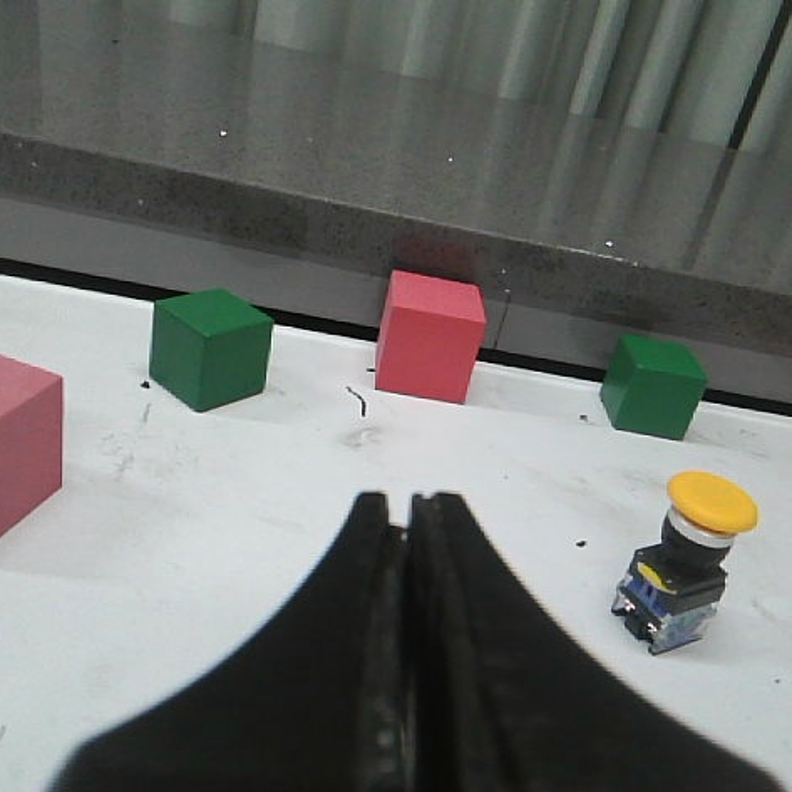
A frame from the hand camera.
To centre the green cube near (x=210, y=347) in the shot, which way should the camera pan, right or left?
Left.
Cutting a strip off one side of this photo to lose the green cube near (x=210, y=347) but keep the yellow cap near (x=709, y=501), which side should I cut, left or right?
Left.
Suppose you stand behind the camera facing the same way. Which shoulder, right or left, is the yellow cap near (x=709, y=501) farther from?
Left.
